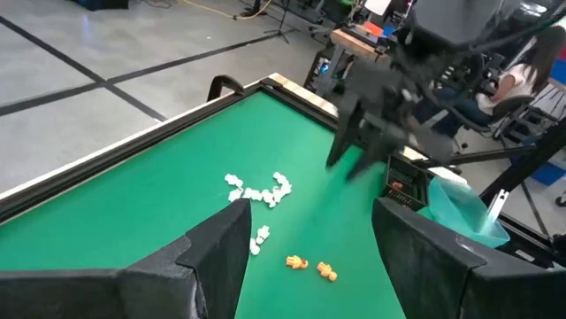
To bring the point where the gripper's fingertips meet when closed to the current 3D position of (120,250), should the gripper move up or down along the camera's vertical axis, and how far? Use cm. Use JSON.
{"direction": "down", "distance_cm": 10.4}

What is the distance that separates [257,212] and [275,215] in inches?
1.34

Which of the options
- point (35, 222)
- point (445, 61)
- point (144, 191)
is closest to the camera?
point (445, 61)

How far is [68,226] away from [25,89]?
1889mm

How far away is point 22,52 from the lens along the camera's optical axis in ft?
6.405

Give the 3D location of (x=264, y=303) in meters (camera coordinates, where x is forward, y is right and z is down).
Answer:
(0.406, -0.030, 0.200)

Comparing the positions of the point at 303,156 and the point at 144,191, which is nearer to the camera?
the point at 144,191

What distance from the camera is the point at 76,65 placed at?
2056 mm

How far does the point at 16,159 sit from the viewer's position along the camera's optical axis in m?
1.345

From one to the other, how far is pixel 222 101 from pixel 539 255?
849 millimetres

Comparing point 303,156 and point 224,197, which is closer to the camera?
point 224,197

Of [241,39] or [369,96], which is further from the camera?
[241,39]

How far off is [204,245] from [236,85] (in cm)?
80.7

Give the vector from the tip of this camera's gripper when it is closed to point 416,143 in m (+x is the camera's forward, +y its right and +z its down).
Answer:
(0.212, 0.137, -0.040)

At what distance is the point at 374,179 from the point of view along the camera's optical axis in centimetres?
73.6

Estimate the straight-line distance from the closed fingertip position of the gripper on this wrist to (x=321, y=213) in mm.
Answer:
485

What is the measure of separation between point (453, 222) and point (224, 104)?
615mm

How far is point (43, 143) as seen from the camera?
146.1cm

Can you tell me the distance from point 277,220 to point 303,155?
22.7 centimetres

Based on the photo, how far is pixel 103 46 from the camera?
2.348 metres

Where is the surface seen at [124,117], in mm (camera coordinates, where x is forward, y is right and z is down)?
(1805, -1023, -286)

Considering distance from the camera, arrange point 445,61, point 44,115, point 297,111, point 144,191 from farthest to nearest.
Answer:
point 44,115 → point 297,111 → point 144,191 → point 445,61

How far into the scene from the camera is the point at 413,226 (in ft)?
0.258

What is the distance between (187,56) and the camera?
2702mm

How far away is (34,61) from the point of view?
192.6cm

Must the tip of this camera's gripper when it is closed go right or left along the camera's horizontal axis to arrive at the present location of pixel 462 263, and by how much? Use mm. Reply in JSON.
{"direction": "right", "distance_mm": 27}

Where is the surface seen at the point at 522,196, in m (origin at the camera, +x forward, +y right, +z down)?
(2.904, 2.425, 0.344)
